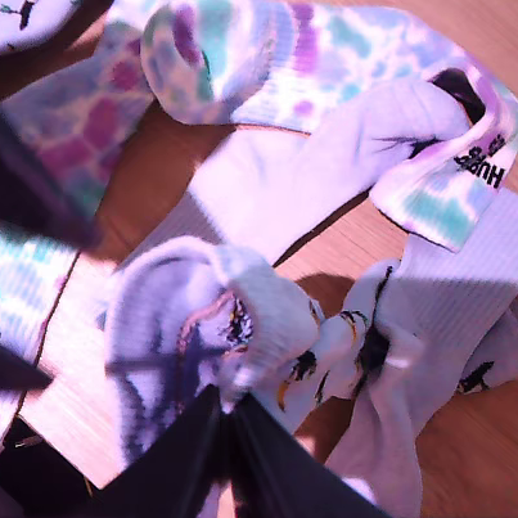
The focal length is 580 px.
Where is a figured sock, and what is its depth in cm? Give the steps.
Pixel: (442, 300)
Endpoints: (362, 478), (507, 190)
Apparent span = sqrt((507 - 362)^2 + (478 - 190)^2) = 322 px
Actual span ≈ 18.1 cm
Distance = focal length * actual span / apparent span = 580 * 18.1 / 322 = 32.6 cm
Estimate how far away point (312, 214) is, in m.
0.318
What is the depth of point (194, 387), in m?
0.145
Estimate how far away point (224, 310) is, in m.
0.145
